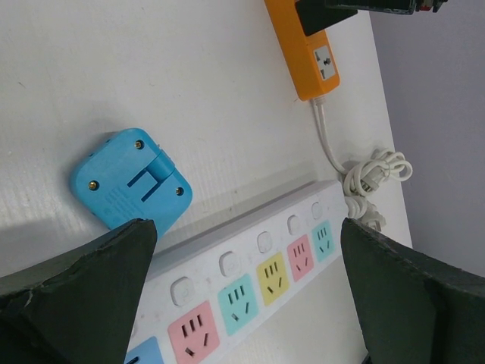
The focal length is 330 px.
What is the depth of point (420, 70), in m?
0.557
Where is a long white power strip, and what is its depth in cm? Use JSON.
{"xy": [223, 280], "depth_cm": 22.0}
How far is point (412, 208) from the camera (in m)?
0.632
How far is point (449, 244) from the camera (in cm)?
61.5
